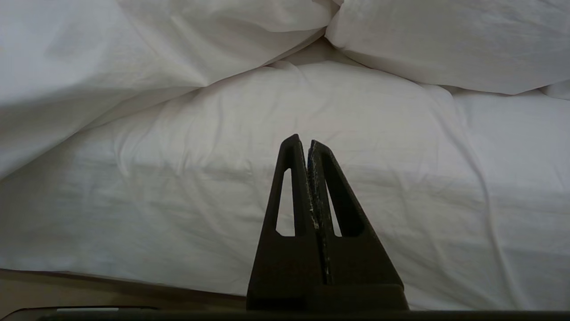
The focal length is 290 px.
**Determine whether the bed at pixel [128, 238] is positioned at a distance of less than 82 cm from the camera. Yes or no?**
yes

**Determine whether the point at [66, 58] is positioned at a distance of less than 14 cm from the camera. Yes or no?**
no

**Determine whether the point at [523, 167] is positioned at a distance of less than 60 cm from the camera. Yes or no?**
yes

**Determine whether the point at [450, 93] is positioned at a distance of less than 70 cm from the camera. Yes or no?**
yes

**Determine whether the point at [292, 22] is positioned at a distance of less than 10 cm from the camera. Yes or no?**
no

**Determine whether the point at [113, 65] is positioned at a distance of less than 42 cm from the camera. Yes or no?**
yes

